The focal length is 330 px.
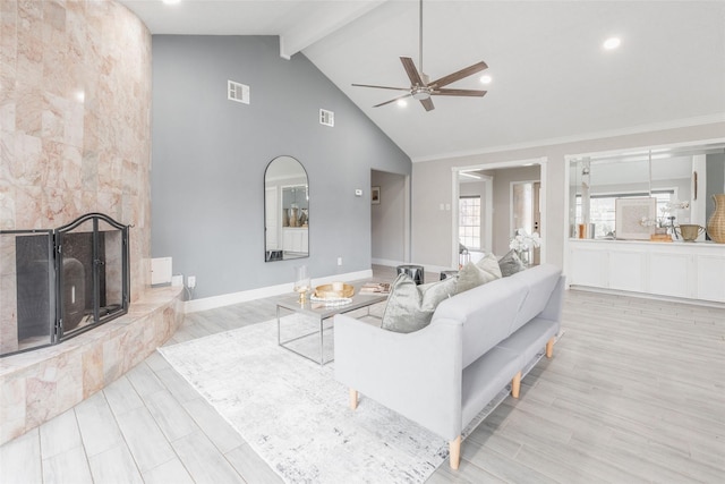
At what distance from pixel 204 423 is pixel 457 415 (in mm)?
1444

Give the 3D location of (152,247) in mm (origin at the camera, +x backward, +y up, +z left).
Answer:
(-3877, -66, 2450)

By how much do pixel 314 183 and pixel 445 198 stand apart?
3059mm

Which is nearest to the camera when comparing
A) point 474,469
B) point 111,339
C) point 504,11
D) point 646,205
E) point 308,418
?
point 474,469

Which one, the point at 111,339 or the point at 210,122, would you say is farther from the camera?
the point at 210,122

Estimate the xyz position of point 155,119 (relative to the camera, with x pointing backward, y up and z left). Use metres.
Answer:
(-3.84, 1.41, 2.39)

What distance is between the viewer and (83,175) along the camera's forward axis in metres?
2.60

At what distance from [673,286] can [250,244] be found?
6.01 m

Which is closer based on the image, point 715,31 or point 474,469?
point 474,469

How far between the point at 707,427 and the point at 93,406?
368 centimetres

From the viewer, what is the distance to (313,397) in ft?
7.29

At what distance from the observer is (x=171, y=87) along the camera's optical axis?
3.96 metres

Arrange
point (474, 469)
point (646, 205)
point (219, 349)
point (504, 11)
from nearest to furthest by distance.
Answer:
1. point (474, 469)
2. point (219, 349)
3. point (504, 11)
4. point (646, 205)

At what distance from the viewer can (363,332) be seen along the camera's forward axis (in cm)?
186

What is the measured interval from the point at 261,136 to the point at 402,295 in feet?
12.9

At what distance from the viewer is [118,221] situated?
3037 millimetres

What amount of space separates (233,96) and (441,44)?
2884 mm

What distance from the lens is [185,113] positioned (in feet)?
13.4

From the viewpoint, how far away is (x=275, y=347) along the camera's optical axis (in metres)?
3.07

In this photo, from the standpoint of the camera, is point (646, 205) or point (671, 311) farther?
point (646, 205)

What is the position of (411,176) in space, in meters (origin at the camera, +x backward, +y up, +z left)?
(-7.77, 1.54, -1.15)

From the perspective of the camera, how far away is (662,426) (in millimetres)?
1912

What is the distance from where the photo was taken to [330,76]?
5762 millimetres
